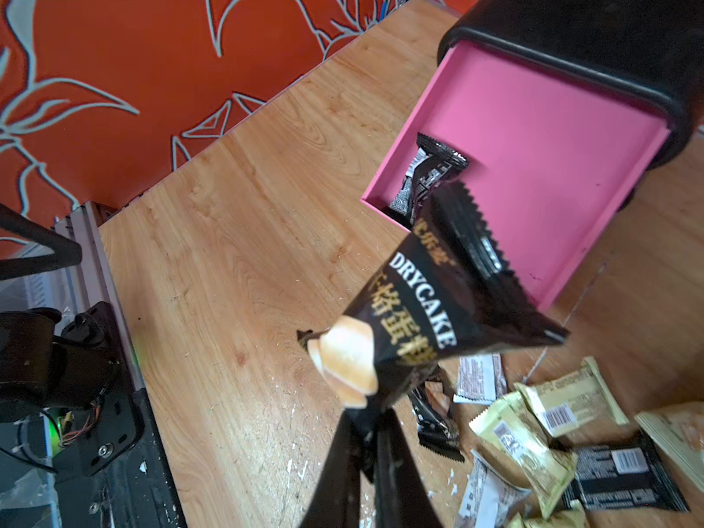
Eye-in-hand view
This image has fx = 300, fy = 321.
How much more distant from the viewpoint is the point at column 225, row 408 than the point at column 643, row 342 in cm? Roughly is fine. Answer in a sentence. That's about 8 centimetres.
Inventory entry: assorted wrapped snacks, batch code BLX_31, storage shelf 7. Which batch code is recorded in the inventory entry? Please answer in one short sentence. The recorded batch code is BLX_31.
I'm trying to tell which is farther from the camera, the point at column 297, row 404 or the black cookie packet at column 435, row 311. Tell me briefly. The point at column 297, row 404, I'd say.
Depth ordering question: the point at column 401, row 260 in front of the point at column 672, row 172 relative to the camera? Yes
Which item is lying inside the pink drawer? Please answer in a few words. A black wrapped packet
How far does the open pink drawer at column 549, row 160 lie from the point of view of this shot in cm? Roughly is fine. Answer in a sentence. It's roughly 23 centimetres from the lens.
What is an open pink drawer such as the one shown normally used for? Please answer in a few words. Storing small items
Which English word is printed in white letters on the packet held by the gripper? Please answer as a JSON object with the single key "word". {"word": "DRYCAKE"}
